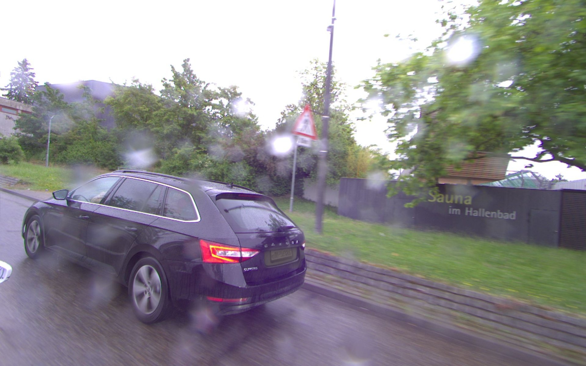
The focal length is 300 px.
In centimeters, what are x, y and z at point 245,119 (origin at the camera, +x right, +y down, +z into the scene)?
(-412, -578, 2529)

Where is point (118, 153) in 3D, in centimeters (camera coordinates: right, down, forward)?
(-1661, -341, 2843)

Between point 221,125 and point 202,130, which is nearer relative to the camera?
point 221,125

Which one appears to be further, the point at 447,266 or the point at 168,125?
the point at 168,125

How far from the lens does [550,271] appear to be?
17.5ft

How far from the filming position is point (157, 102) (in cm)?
2618

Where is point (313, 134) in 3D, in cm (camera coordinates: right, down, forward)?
(42, -121, 665)

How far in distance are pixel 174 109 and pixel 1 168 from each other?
39.5 ft

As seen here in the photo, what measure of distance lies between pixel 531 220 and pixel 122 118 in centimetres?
3407

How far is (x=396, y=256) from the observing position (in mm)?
5472

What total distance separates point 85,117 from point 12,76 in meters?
70.5

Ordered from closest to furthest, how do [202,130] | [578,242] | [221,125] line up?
1. [578,242]
2. [221,125]
3. [202,130]

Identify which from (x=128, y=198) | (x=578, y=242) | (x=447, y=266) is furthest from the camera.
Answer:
(x=578, y=242)

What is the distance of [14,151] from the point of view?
17.9 metres

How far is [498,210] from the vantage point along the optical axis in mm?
17888

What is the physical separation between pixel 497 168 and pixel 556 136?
1085cm

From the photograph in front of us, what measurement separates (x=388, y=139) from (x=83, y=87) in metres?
34.9

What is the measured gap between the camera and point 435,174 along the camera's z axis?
919 centimetres

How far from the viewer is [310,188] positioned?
24478 mm

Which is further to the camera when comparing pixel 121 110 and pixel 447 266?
pixel 121 110

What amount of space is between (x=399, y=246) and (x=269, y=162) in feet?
51.0

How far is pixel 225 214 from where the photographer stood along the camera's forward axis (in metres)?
2.83

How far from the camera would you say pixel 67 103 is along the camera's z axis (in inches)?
1259
